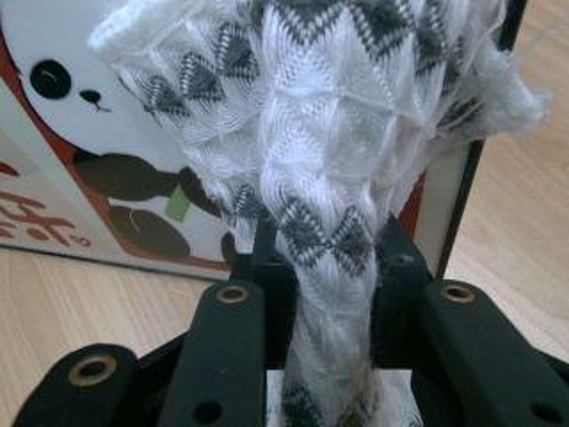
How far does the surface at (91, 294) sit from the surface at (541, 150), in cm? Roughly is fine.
26 cm
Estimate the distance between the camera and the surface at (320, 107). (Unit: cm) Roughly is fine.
6 cm
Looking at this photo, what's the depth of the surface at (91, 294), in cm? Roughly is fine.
23 cm
